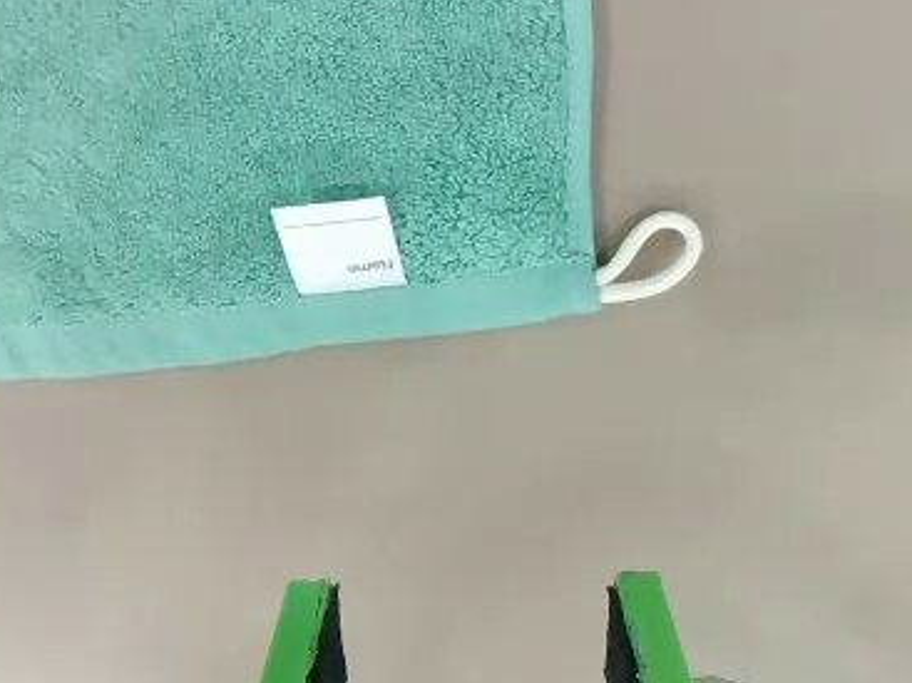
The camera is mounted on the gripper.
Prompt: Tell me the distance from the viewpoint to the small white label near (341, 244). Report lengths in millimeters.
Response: 246 mm

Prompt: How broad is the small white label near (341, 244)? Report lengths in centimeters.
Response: 3.2 cm

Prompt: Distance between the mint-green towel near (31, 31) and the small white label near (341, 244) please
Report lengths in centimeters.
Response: 11.0 cm

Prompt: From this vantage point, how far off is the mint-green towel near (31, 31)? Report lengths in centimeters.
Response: 21.9 cm

